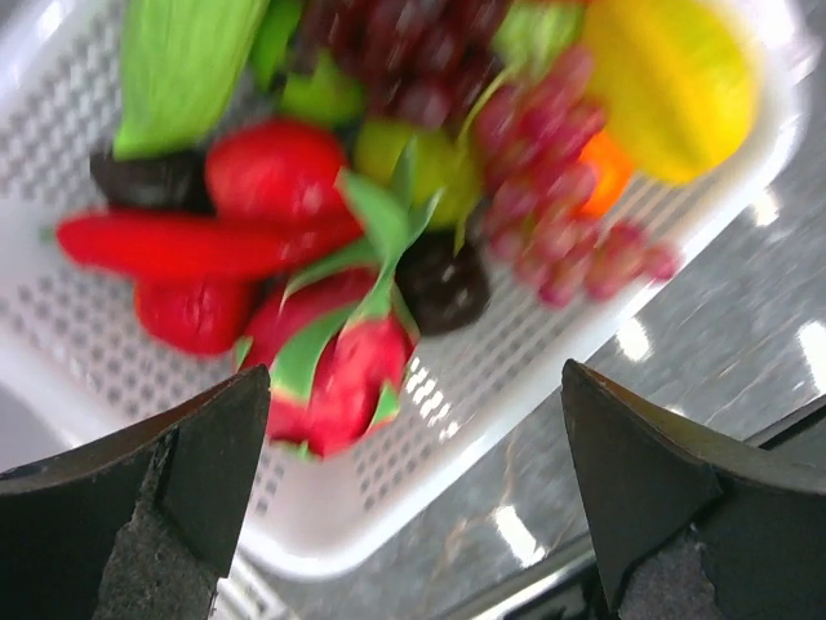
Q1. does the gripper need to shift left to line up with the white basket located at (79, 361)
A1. Yes.

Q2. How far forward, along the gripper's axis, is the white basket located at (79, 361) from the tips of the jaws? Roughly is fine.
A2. 6 cm.

